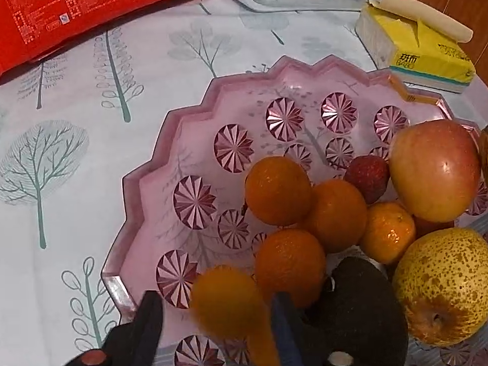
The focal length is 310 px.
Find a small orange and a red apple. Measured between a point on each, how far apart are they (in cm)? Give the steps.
Small orange: at (277, 183), depth ≈ 16.2 cm
Red apple: at (434, 163), depth ≈ 13.9 cm
Difference in the image plane ≈ 9.1 cm
Depth difference = 16.2 - 13.9 = 2.3 cm
Distance = √(difference in the image plane² + depth difference²) = √(9.1² + 2.3²) = 9.4 cm
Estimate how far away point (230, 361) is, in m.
0.14
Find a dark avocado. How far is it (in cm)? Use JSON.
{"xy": [361, 317], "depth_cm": 13.3}
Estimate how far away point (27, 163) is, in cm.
23.4
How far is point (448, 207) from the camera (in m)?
0.14
